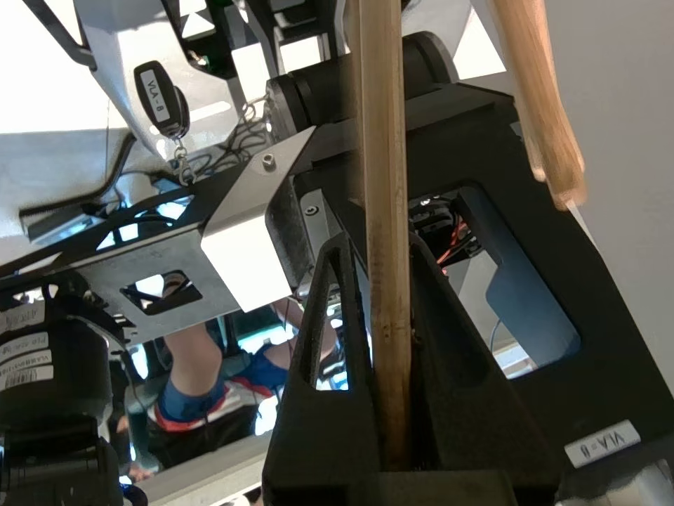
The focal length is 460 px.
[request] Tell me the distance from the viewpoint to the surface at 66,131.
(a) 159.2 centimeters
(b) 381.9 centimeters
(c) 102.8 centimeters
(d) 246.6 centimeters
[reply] c
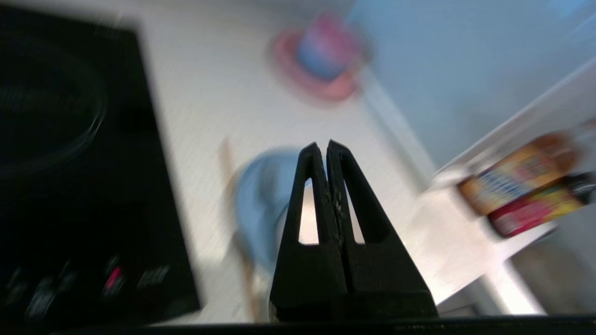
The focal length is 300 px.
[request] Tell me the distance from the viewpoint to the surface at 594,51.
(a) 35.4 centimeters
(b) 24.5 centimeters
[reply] a
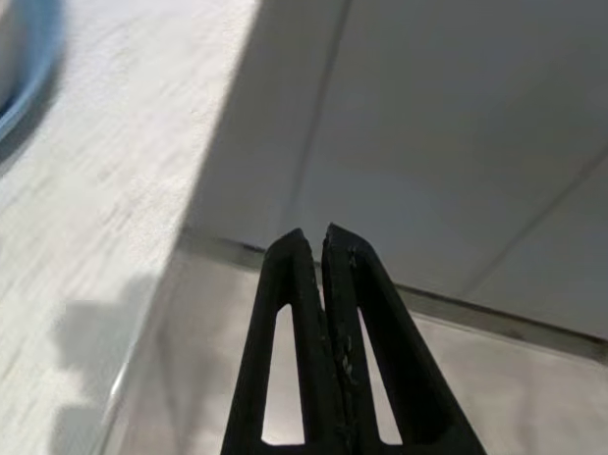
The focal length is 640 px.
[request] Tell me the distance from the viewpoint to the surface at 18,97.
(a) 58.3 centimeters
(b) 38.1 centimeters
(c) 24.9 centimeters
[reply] c
